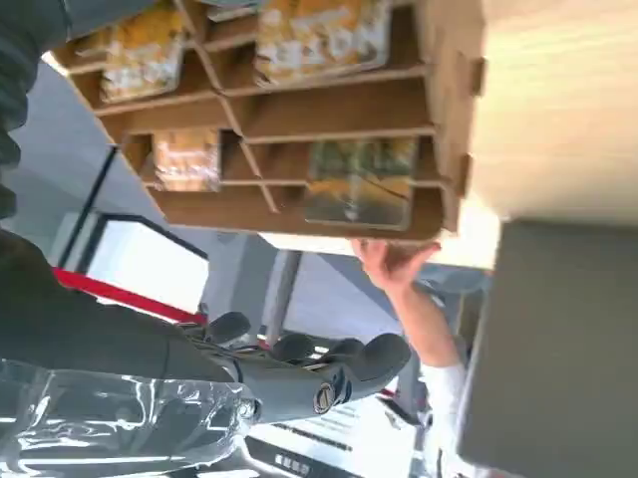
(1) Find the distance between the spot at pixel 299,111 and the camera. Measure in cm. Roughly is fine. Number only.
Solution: 20
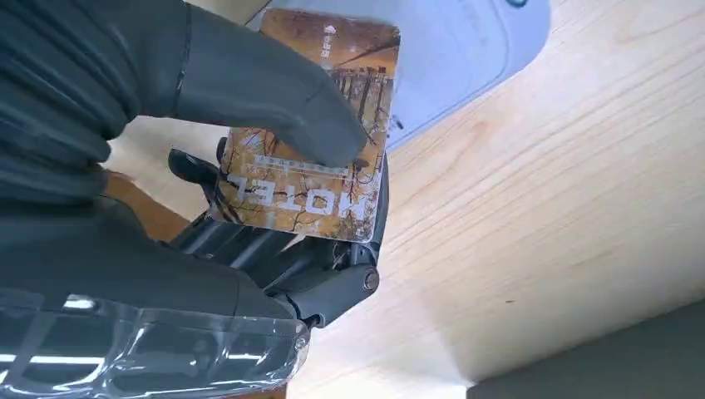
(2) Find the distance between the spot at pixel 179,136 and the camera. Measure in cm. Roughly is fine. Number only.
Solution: 19
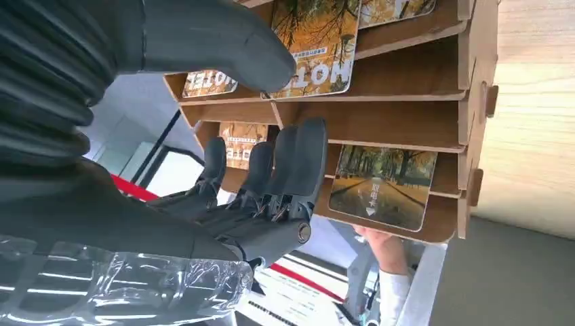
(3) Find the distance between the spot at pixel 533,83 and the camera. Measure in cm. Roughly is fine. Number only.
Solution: 20
